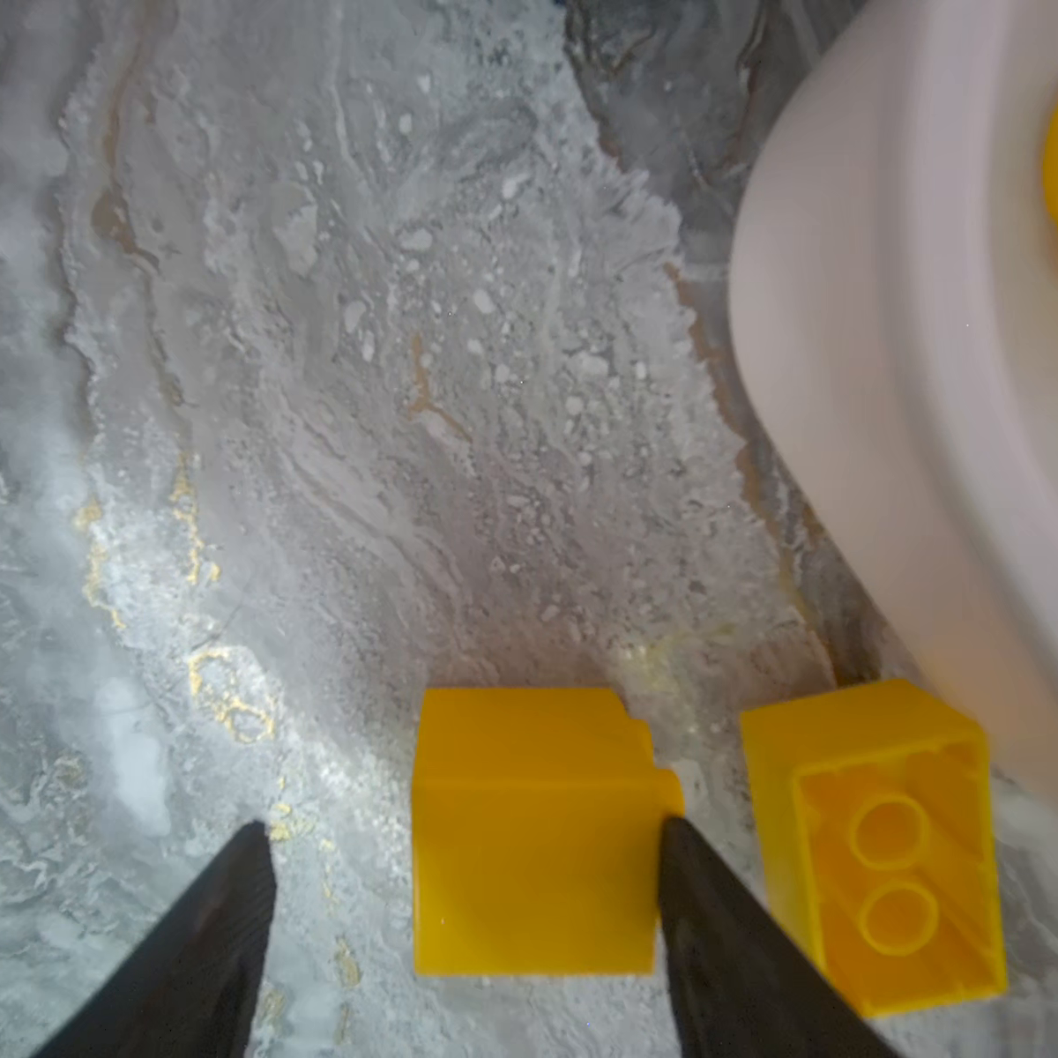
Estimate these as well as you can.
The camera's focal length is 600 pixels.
Of the white container seen at x=935, y=458 and the yellow lego seen at x=534, y=824, the shallower in depth is the white container.
The breadth of the yellow lego seen at x=534, y=824 is about 3.8 cm.
